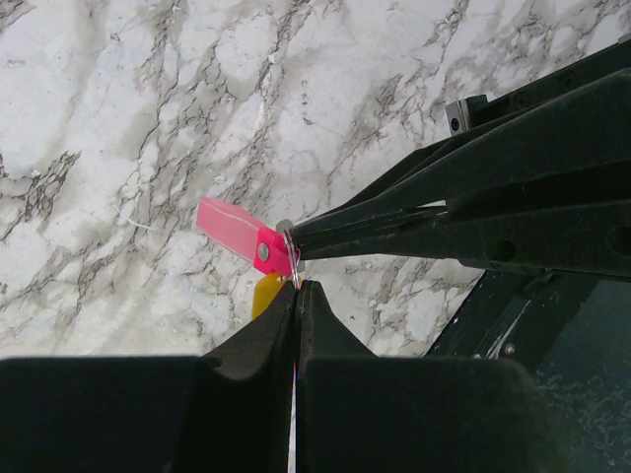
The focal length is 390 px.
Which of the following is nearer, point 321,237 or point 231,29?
point 321,237

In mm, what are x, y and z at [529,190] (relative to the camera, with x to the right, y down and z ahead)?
(64, -15, 116)

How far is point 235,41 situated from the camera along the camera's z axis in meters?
0.349

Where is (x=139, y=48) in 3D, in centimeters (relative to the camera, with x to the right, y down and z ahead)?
(-15.5, -16.6, 33.0)

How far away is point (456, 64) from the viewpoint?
15.89 inches

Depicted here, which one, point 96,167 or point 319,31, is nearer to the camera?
point 96,167

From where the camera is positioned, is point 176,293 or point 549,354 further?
point 549,354

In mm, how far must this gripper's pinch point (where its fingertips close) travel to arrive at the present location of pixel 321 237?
22

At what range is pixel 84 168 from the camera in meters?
0.324

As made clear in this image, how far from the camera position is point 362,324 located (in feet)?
1.277

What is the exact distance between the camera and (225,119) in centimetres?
35.0

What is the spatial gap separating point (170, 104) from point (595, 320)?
0.525 metres

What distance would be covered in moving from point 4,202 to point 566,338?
58.1 cm

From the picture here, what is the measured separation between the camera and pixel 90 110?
1.059ft

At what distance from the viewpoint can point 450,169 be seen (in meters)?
0.126

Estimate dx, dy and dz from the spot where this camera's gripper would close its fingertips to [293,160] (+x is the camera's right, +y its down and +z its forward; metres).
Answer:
(-0.017, -0.096, 0.217)

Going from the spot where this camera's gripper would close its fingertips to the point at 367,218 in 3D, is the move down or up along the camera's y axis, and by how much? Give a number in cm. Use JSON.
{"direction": "up", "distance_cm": 2.7}

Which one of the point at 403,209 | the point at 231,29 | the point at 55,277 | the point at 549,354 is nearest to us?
the point at 403,209

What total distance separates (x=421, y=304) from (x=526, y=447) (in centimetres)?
39.0

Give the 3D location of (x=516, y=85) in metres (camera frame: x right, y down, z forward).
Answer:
(0.217, -0.173, 0.422)

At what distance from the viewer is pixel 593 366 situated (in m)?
0.461

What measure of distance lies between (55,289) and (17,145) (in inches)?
4.77

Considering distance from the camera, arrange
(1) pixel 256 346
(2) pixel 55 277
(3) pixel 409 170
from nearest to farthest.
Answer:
(1) pixel 256 346, (3) pixel 409 170, (2) pixel 55 277

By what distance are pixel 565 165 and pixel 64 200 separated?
1.163 ft

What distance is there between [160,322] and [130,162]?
5.63 inches

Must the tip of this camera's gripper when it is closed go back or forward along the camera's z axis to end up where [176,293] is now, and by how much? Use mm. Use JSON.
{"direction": "forward", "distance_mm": 196}

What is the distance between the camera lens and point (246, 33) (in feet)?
1.151
